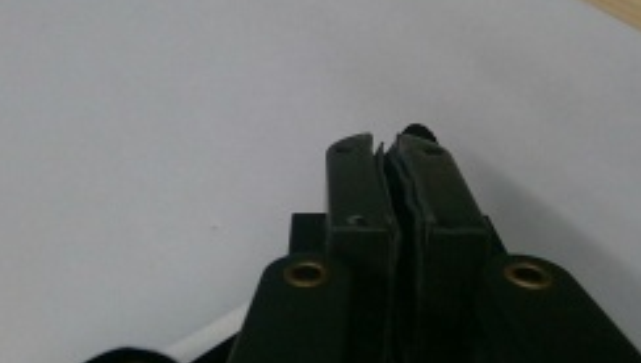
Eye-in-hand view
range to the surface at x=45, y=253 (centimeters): 16.8
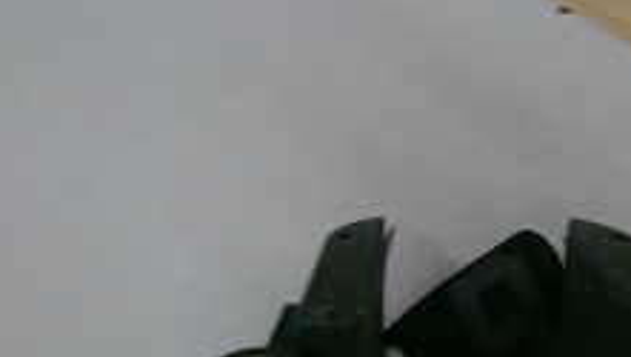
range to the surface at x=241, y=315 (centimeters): 12.0
